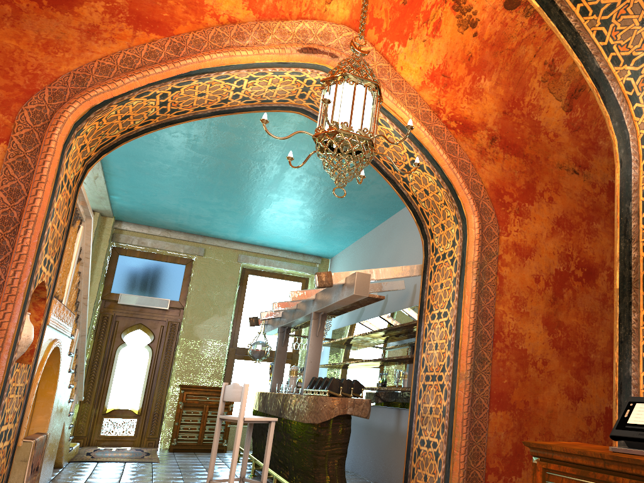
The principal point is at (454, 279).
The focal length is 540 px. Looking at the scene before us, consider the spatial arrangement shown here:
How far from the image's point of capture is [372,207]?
30.4ft

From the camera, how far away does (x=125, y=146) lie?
7422mm

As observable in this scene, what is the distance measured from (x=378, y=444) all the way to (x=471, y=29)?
6.01m

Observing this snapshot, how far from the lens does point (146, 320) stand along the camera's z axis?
36.4 ft

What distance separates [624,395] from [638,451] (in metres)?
0.59

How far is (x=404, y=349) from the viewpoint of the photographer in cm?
798

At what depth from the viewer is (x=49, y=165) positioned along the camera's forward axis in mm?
3899

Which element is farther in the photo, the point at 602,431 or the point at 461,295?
the point at 602,431

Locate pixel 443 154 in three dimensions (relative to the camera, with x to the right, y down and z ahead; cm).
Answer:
(-10, -130, 556)

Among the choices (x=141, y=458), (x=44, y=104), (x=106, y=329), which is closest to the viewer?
(x=44, y=104)

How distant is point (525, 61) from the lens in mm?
5905

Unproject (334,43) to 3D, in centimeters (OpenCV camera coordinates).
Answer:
(-115, -225, 509)

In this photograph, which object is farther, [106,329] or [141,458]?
[106,329]

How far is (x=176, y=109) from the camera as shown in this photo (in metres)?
5.18

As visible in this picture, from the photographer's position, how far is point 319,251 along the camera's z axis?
486 inches

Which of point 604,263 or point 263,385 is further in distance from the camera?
point 263,385

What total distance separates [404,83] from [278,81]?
4.10ft

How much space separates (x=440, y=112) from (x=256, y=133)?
2.61 metres

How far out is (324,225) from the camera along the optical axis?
1038 cm

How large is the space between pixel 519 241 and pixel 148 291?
8770 millimetres

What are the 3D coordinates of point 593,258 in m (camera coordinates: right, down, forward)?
(1.71, -0.26, 6.46)

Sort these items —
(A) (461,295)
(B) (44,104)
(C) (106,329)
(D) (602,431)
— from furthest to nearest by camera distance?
(C) (106,329)
(D) (602,431)
(A) (461,295)
(B) (44,104)

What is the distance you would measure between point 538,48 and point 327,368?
7631mm
